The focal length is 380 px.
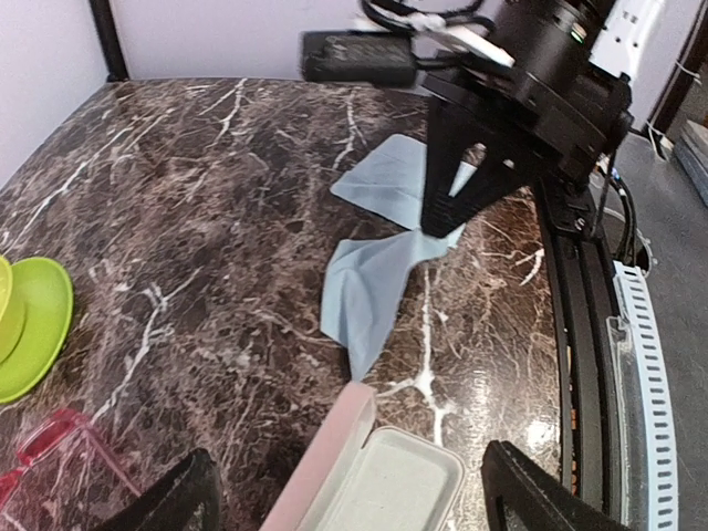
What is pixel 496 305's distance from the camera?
0.987ft

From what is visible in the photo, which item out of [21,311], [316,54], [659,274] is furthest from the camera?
[659,274]

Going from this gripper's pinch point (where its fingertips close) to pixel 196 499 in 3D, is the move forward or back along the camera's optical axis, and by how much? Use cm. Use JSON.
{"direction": "back", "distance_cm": 1.8}

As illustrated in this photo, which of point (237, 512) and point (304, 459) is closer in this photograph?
point (304, 459)

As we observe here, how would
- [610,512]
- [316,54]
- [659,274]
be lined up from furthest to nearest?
[659,274]
[610,512]
[316,54]

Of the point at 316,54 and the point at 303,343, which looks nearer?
the point at 316,54

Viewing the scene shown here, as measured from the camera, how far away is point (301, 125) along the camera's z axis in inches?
17.54

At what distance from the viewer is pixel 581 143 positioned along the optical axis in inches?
5.85

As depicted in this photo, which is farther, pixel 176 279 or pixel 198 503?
pixel 176 279

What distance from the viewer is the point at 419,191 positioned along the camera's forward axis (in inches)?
14.85

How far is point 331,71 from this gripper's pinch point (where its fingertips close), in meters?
0.146

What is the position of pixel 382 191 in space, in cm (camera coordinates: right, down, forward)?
(3.8, -7.5, 37.5)

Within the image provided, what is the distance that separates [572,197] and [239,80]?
49.7 centimetres

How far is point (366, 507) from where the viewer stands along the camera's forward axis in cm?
20.8

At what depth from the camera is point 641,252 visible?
1.118ft

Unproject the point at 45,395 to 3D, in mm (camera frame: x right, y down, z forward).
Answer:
(-247, 106, 234)

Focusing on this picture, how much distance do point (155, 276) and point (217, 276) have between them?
59 mm

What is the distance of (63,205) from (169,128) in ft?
0.564

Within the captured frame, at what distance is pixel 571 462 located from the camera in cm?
22.0

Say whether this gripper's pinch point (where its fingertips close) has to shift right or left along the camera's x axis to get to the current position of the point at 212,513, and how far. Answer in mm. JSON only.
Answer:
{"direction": "left", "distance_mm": 37}

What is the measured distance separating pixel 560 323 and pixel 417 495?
0.188 m

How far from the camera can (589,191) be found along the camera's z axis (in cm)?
38.1

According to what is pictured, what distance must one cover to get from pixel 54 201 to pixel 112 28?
0.414 m

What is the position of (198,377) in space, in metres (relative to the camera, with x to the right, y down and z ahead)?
(-0.107, 0.081, 0.257)

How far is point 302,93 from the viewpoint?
0.497 meters

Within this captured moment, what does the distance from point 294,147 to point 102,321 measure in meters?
0.275

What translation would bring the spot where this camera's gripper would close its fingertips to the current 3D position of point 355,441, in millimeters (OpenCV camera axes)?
(3, 39, 95)
